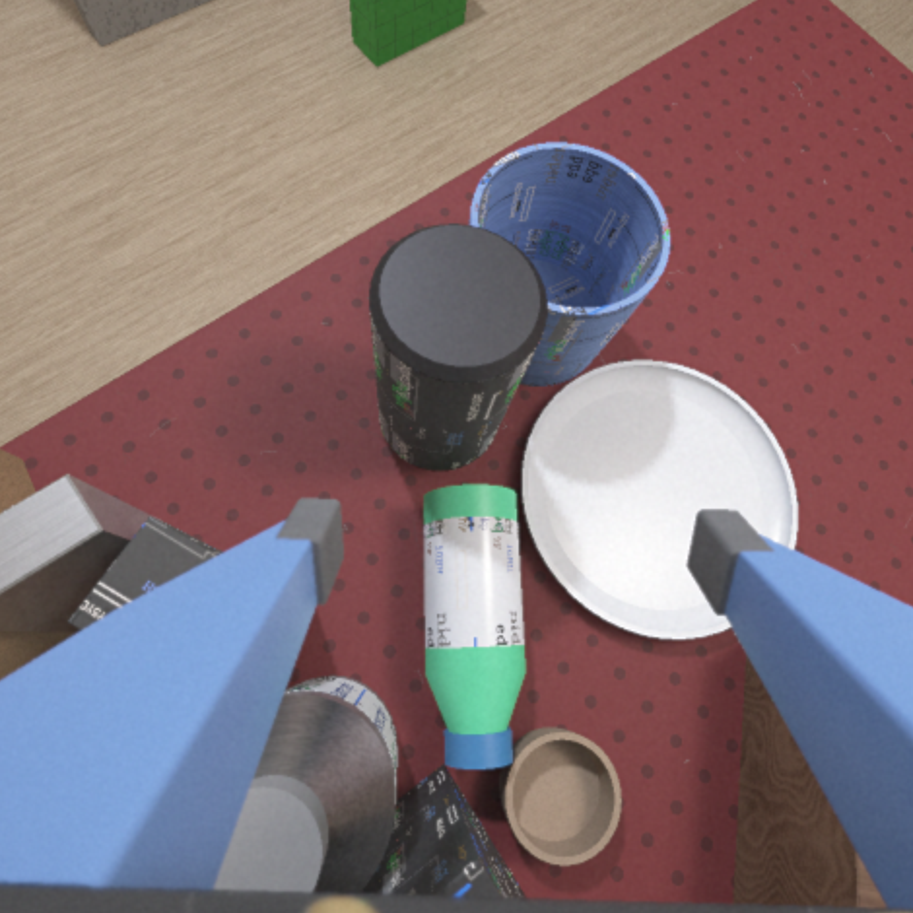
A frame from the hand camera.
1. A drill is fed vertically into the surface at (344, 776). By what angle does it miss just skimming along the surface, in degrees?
~34°
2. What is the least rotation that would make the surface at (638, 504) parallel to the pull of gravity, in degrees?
~90°
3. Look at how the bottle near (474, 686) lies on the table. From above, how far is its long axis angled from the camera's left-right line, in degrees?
~88°
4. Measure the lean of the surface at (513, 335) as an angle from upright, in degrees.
~89°
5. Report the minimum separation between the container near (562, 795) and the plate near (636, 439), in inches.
~2 in
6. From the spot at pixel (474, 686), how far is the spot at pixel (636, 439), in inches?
~7 in
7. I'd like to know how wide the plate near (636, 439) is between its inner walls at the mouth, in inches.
~6 in
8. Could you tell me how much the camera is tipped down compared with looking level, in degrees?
~72°
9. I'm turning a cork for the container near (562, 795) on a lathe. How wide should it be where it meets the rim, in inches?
~2 in
